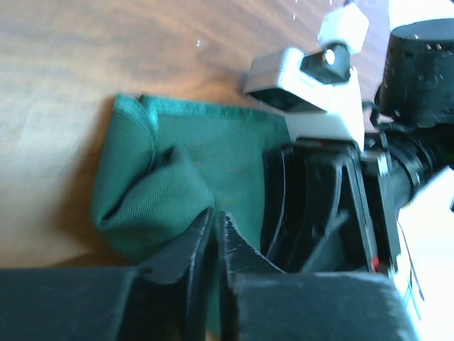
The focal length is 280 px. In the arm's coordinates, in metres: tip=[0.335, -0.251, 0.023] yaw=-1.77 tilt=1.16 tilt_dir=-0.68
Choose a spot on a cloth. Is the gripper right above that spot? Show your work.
Cloth: at (179, 158)
Going straight down, the gripper lands at: (202, 217)
Gap right in the image ≈ -0.026 m
Gap up in the image ≈ 0.029 m
Image right, in the arm's axes = (cos(yaw), sin(yaw)) = (cos(-1.77), sin(-1.77)) = (-0.198, -0.980)
Image up, in the arm's axes = (-sin(yaw), cos(yaw)) = (0.980, -0.198)
Move = gap right × image right + gap up × image up = -0.026 × (-0.198, -0.980) + 0.029 × (0.980, -0.198) = (0.034, 0.020) m
Target = tip + move = (0.335, -0.251) + (0.034, 0.020) = (0.369, -0.231) m
Distance to move = √(0.034² + 0.020²) = 0.039 m
Lined up (within 0.02 m)? 0.039 ≥ 0.02, so no
